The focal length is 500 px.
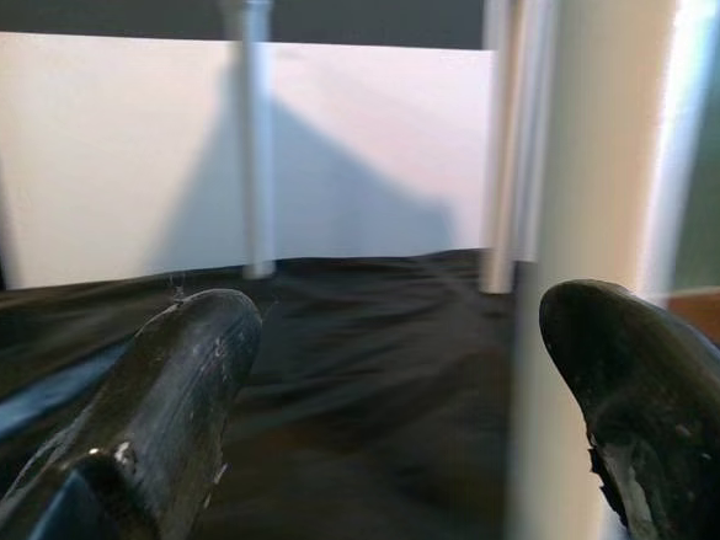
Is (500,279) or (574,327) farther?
(500,279)

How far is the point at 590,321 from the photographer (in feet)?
0.274

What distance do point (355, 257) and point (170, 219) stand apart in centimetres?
29.1

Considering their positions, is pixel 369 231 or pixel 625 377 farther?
pixel 369 231

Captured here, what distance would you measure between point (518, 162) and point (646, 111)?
1.602 ft

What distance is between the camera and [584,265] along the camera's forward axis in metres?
0.149

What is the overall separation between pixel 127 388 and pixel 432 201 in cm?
81.2

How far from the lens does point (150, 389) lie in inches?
2.54

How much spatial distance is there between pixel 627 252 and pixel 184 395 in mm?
130

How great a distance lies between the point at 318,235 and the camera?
818mm

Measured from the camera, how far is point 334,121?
2.580 feet

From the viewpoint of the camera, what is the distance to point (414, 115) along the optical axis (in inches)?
31.94

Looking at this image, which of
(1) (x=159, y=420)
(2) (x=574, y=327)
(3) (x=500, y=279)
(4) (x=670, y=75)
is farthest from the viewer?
(3) (x=500, y=279)

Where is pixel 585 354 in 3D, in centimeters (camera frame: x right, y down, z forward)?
(3.9, 1.5, 8.5)

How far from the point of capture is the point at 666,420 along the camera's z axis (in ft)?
0.215

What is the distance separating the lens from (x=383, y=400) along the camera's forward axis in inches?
14.24

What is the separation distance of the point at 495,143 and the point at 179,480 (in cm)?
59.5

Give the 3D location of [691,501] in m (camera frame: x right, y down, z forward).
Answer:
(0.041, 0.029, 0.062)

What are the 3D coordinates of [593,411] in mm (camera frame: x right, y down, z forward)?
(39, 24, 84)

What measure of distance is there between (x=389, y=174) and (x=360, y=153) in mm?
61

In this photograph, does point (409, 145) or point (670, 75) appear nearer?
point (670, 75)

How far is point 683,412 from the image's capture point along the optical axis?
0.063m

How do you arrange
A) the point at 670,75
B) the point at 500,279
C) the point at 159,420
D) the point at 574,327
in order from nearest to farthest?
the point at 159,420 → the point at 574,327 → the point at 670,75 → the point at 500,279
